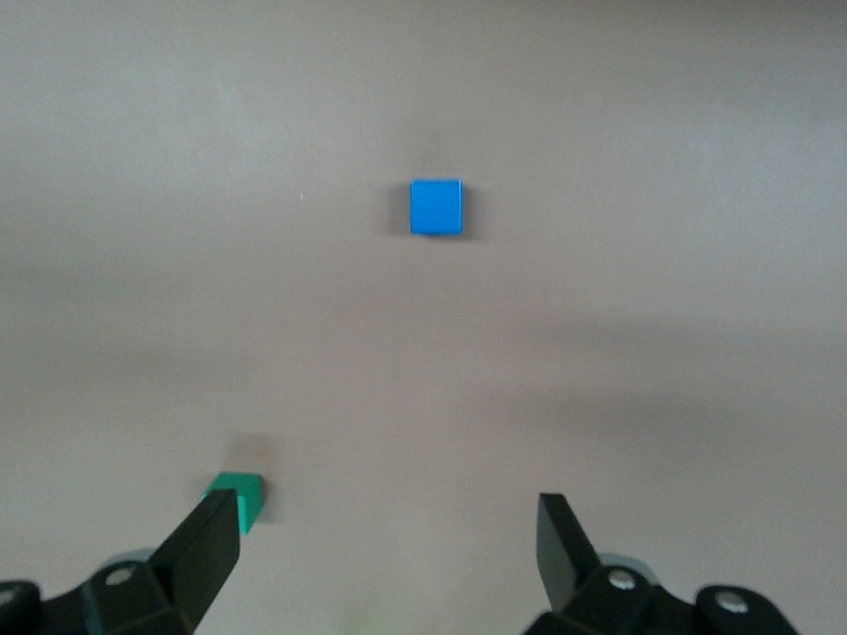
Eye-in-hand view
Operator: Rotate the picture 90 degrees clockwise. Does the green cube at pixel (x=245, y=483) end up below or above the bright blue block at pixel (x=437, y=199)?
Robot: Above.
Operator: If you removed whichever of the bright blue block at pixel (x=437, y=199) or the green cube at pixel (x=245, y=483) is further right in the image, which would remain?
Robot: The green cube.
